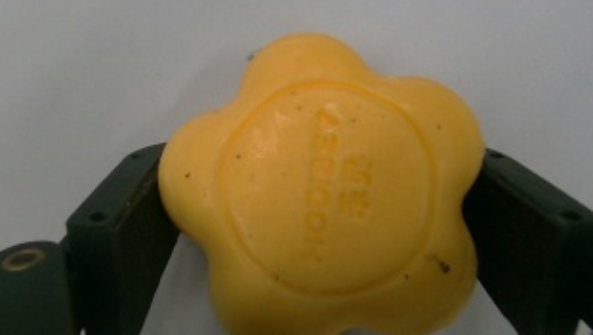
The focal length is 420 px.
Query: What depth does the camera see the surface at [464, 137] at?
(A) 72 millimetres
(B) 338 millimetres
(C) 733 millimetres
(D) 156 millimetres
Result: A
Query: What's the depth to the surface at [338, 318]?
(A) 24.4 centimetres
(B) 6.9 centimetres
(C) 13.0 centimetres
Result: B
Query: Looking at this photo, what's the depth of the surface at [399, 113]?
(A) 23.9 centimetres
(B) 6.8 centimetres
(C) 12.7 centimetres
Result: B
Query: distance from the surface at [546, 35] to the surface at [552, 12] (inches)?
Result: 0.3 inches
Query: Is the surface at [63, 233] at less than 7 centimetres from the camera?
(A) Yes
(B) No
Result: B
